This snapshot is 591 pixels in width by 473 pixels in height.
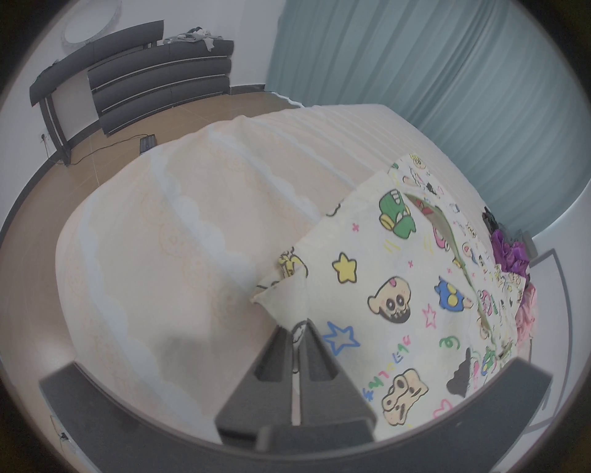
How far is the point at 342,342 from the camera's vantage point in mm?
85

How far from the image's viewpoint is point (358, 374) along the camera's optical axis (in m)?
0.075

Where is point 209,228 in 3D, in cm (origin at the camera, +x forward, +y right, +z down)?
(9.6, -5.6, -0.5)

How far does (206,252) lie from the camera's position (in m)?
0.089

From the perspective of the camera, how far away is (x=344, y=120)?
0.299 metres

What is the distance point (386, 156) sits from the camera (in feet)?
0.833

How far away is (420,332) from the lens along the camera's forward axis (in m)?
0.095

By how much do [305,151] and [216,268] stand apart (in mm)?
163

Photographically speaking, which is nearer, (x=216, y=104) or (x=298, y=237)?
(x=298, y=237)

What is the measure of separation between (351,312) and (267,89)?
7.339 feet

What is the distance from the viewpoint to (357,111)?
1.333ft

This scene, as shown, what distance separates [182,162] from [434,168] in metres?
0.595

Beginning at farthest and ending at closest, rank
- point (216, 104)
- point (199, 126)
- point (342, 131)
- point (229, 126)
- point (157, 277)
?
1. point (216, 104)
2. point (199, 126)
3. point (342, 131)
4. point (229, 126)
5. point (157, 277)

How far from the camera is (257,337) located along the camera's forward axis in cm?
7.3

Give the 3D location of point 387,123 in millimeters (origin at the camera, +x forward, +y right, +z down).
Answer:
(458, 339, -417)

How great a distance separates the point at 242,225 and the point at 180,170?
8.0cm

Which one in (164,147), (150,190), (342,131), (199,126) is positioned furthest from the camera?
(199,126)

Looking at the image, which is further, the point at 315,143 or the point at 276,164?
the point at 315,143

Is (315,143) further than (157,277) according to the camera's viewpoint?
Yes

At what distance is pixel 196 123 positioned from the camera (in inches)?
33.03

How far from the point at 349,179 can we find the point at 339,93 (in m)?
1.615

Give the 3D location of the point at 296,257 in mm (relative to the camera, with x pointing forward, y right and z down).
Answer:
(104, 1, 14)

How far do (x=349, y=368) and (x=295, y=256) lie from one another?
0.080 meters
